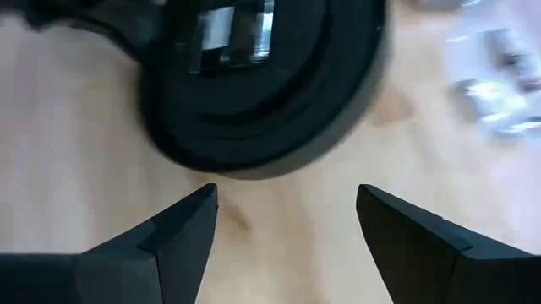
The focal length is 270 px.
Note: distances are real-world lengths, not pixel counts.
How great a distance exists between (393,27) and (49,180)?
40.6cm

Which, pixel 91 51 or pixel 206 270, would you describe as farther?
pixel 91 51

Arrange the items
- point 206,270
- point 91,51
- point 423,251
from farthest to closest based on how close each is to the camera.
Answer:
1. point 91,51
2. point 206,270
3. point 423,251

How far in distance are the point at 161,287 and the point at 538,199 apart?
0.36 m

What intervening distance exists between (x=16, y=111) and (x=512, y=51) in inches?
21.59

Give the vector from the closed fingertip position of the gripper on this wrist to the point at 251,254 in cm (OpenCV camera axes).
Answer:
(-2.8, 7.9, 15.2)

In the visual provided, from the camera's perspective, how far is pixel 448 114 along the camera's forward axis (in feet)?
0.95

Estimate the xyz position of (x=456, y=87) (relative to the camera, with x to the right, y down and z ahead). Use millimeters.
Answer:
(203, -72, 297)

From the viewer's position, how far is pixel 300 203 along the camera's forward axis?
0.889ft

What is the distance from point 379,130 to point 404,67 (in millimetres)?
81

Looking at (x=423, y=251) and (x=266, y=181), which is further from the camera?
(x=266, y=181)

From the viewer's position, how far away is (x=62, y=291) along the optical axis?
36 mm

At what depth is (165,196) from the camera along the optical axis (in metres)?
0.27

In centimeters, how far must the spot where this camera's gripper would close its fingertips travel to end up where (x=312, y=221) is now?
16.8

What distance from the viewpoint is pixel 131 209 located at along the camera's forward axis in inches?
10.65

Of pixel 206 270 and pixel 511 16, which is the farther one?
pixel 511 16

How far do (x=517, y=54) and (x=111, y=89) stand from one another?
45.5cm

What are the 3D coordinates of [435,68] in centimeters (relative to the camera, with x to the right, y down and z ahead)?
(18.4, -9.3, 30.1)

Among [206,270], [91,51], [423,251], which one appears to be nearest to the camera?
[423,251]

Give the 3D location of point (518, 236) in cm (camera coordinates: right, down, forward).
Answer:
(24.1, 8.1, 26.3)

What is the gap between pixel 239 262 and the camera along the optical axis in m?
0.26

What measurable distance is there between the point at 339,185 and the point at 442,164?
108 millimetres

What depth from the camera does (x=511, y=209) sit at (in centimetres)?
26.9

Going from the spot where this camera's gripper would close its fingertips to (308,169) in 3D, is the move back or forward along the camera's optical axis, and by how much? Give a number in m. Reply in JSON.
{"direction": "forward", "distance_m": 0.169}

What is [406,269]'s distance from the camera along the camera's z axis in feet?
0.25

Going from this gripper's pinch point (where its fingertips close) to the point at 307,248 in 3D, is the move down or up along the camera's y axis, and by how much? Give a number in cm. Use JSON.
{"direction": "down", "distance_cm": 7.3}

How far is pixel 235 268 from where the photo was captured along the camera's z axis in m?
0.26
